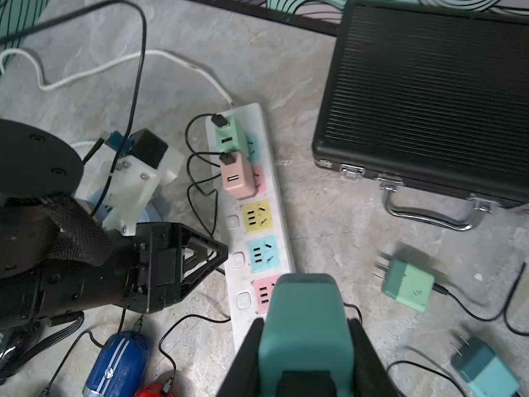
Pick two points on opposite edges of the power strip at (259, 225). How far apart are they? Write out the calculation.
Actual size ≈ 7.8 cm
Endpoints: (220, 230), (284, 222)
Apparent size = √((284 - 220)² + (230 - 222)²) = 64 px
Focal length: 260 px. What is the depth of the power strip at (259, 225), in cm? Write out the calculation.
Distance from the camera = focal length × actual size / apparent size = 260 × 7.8 / 64 = 31.7 cm
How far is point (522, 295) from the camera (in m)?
0.301
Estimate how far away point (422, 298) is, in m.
0.286
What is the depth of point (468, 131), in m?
0.285
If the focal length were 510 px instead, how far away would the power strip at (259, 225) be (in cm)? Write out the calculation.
Distance from the camera = focal length × actual size / apparent size = 510 × 7.8 / 64 = 62.2 cm
